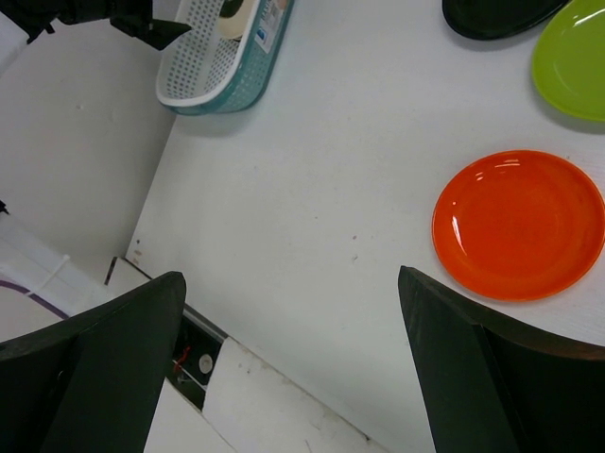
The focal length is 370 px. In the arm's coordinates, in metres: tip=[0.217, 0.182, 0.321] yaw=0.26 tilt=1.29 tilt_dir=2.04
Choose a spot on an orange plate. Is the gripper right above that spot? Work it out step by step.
Orange plate: pixel (520, 216)
Where the gripper would land: (472, 326)
Offset right in the picture ≈ 0.063 m
Offset up in the picture ≈ 0.099 m
Picture right, in the arm's axes = (cos(yaw), sin(yaw)) = (cos(0.26), sin(0.26)) = (0.966, 0.257)
Picture up, in the arm's axes = (-sin(yaw), cos(yaw)) = (-0.257, 0.966)
Move = offset right · picture right + offset up · picture up = 0.063 · (0.966, 0.257) + 0.099 · (-0.257, 0.966) = (0.035, 0.112) m
New position = tip + move = (0.217, 0.182) + (0.035, 0.112) = (0.252, 0.294) m
Distance to move = √(0.035² + 0.112²) = 0.117 m
Lined up (within 0.02 m)? 0.117 ≥ 0.02, so no
